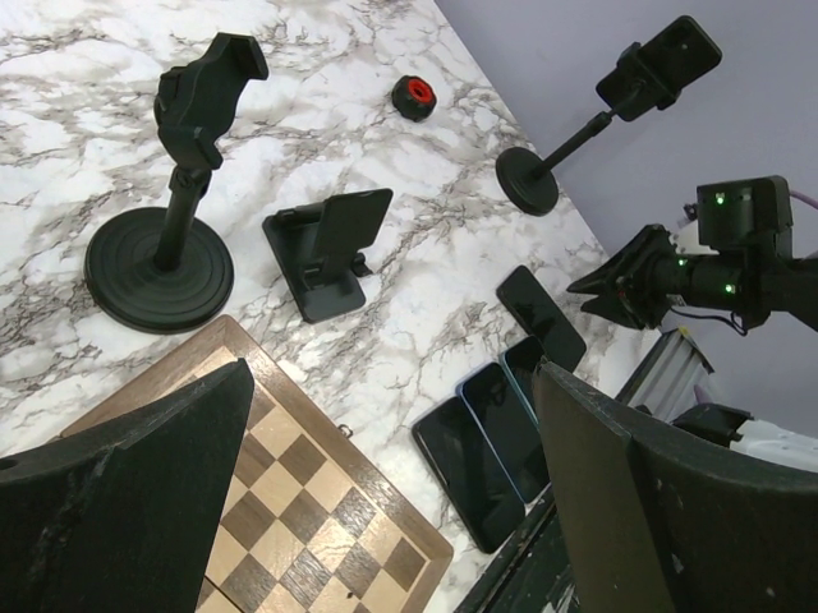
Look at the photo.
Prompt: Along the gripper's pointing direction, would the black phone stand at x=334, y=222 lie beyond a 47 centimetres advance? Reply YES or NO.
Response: NO.

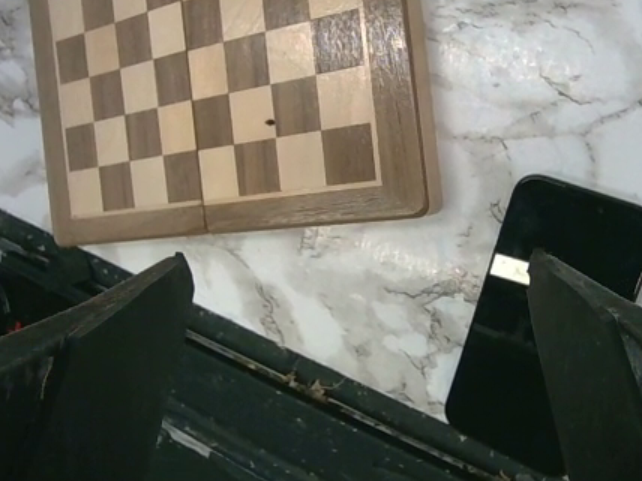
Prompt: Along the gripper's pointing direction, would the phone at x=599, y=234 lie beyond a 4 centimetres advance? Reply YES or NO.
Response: YES.

